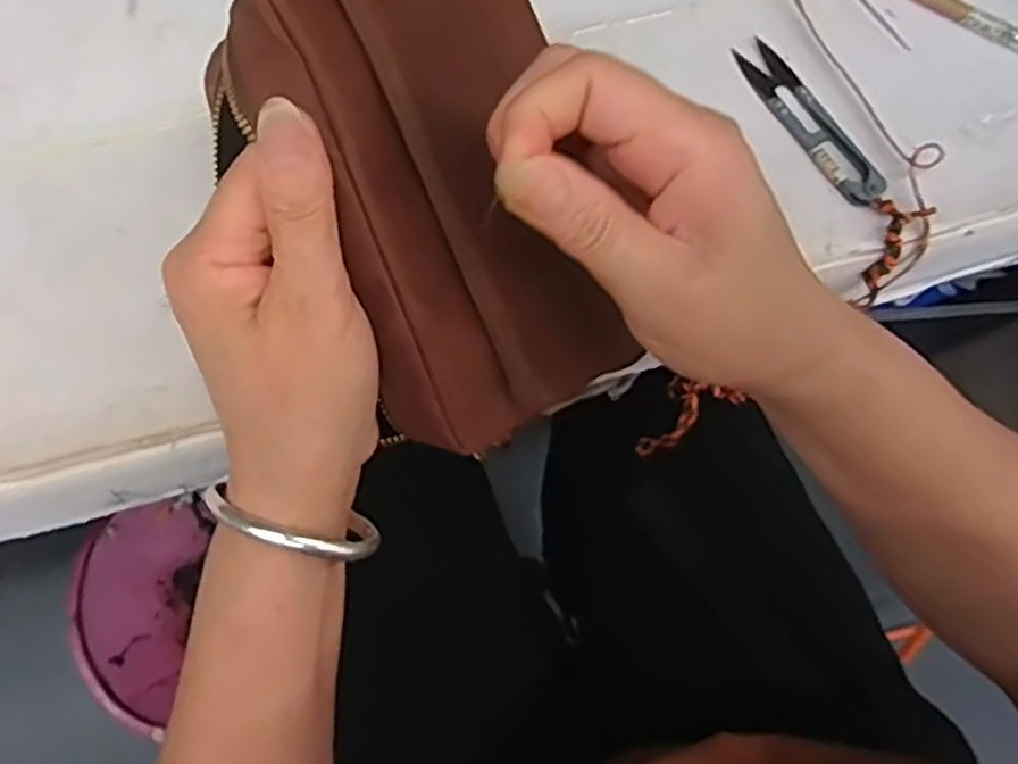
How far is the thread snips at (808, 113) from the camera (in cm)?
40.5
